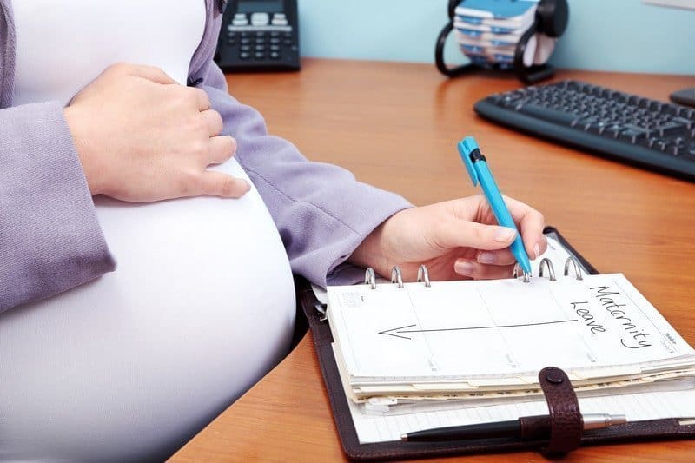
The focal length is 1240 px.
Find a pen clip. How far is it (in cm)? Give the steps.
Position in the image: (466, 156)
Opposite edges: (466, 137), (473, 186)
Size in pixels = sqrt((473 - 466)**2 + (186 - 137)**2) = 49 px
True size ~ 3.5 cm
Depth = focal length * true size / size in pixels = 1240 * 3.5 / 49 = 88.6 cm
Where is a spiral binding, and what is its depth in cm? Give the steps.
Position in the image: (426, 281)
Opposite edges: (364, 278), (579, 267)
Size in pixels = sqrt((579 - 364)**2 + (278 - 267)**2) = 215 px
True size ~ 14.1 cm
Depth = focal length * true size / size in pixels = 1240 * 14.1 / 215 = 81.3 cm
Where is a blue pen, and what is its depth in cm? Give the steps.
Position in the image: (492, 197)
Opposite edges: (464, 138), (530, 275)
Size in pixels = sqrt((530 - 464)**2 + (275 - 138)**2) = 152 px
True size ~ 10.4 cm
Depth = focal length * true size / size in pixels = 1240 * 10.4 / 152 = 84.8 cm
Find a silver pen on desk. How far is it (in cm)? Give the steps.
Position in the image: (508, 429)
Opposite edges: (400, 438), (625, 419)
Size in pixels = sqrt((625 - 400)**2 + (438 - 419)**2) = 226 px
True size ~ 12.4 cm
Depth = focal length * true size / size in pixels = 1240 * 12.4 / 226 = 68.0 cm
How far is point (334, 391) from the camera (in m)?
0.727
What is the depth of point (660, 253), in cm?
91.7
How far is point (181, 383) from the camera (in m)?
0.769
